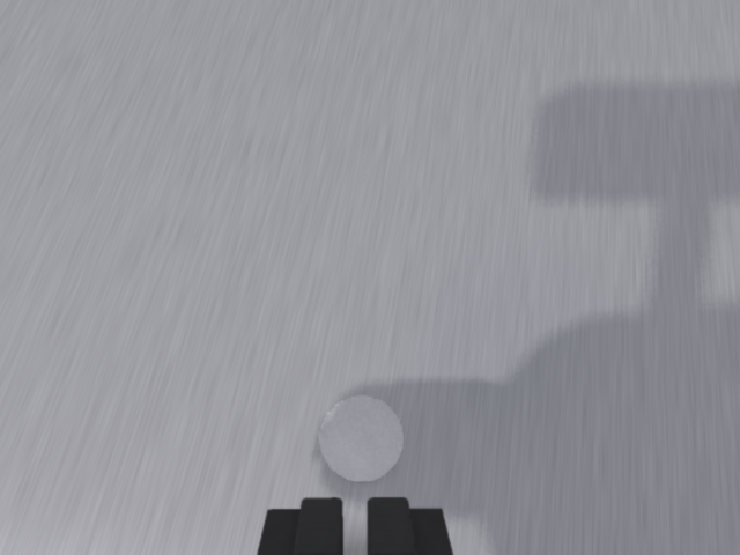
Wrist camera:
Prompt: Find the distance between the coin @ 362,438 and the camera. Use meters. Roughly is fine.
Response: I'd say 0.18 meters.

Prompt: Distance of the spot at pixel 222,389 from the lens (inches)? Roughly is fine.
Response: That's 8 inches.

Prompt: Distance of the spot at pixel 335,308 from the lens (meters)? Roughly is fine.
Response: 0.20 meters or so.

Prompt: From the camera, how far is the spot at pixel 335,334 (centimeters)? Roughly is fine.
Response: 20 centimeters.

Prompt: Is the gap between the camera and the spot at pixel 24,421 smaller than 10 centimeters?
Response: no

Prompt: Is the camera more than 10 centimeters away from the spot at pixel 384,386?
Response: yes

